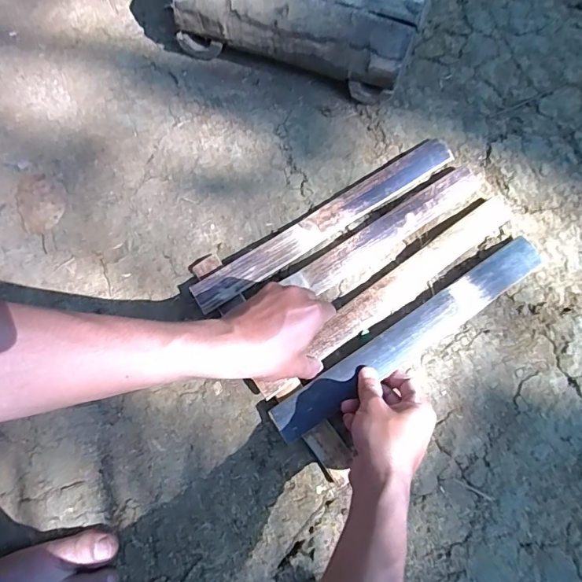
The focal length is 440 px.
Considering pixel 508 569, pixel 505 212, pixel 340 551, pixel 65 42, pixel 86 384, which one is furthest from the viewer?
pixel 65 42

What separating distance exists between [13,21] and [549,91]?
29.35 inches

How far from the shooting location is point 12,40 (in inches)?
24.14

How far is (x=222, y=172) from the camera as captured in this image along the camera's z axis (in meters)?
0.54

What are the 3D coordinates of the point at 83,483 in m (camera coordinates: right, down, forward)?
(-0.215, 0.200, 0.456)

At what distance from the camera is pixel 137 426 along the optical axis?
472mm

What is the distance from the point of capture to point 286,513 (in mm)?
460

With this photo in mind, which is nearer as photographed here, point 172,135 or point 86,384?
point 86,384

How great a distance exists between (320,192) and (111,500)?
0.41 meters

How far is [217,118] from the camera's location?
1.863ft

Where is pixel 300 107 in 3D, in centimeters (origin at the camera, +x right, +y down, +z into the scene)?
(1.2, -24.1, 57.7)

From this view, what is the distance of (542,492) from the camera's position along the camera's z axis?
18.37 inches

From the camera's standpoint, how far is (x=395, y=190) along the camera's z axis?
0.53 m

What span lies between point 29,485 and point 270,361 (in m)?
0.29

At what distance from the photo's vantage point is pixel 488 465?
470 mm

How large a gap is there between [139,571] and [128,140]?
0.49 meters

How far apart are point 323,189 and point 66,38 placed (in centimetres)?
42.5

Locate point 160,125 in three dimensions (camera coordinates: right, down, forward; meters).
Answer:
(-0.168, -0.212, 0.563)

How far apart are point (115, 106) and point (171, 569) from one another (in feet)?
1.80

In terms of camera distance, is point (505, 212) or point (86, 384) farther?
point (505, 212)

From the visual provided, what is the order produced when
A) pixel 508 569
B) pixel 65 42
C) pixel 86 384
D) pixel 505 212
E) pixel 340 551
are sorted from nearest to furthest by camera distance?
pixel 86 384, pixel 340 551, pixel 508 569, pixel 505 212, pixel 65 42

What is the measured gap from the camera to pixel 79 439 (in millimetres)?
464

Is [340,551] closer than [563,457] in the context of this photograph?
Yes
